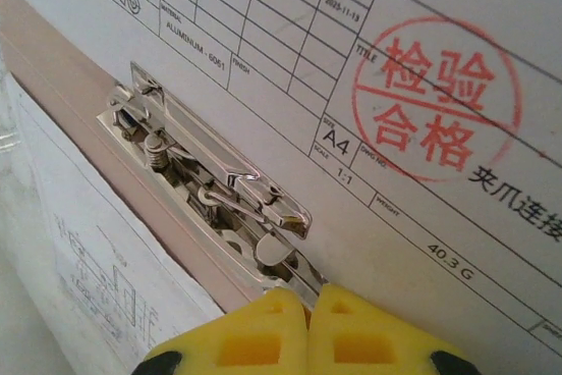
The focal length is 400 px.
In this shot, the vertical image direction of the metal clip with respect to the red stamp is down.
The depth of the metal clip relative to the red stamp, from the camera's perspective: farther.
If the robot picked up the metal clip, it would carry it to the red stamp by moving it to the right in the frame.
